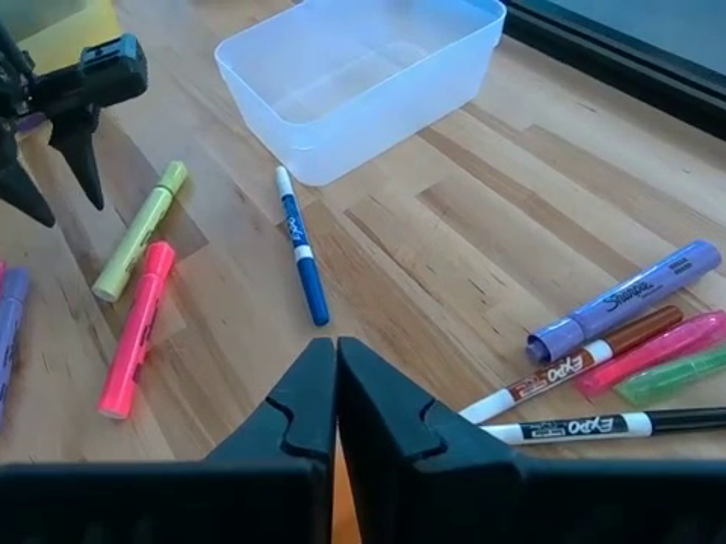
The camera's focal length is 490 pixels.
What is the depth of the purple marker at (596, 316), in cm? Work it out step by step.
True size ≈ 12.4 cm
Opposite edges: (529, 356), (715, 248)
Size in the image = √((715 − 529)² + (356 − 248)²) = 215 px
Depth = focal length × true size ÷ size in the image = 490 × 12.4 ÷ 215 = 28.3 cm
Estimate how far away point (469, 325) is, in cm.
28.6
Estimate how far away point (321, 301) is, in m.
0.30
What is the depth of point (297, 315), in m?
0.31
